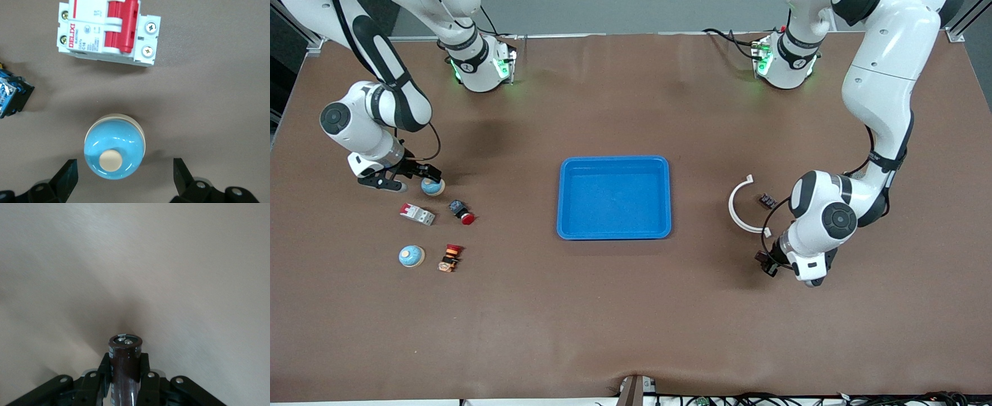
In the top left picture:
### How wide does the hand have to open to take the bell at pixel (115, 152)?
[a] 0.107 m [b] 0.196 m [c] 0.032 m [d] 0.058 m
[d] 0.058 m

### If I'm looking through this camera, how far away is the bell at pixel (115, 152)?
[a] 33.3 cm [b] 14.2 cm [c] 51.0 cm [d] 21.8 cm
[b] 14.2 cm

